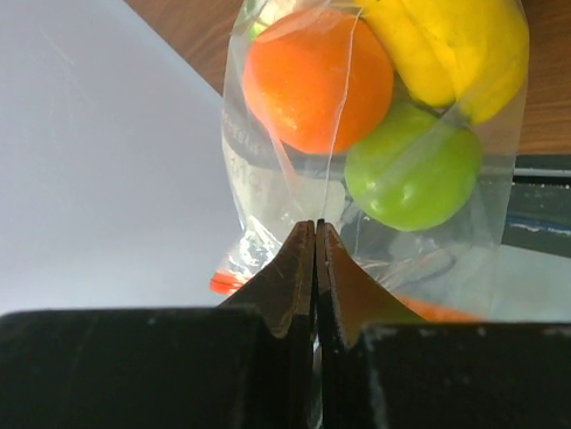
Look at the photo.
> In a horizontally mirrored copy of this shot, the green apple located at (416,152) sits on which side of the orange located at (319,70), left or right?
left
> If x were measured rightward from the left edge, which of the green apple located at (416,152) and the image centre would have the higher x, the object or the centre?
the object
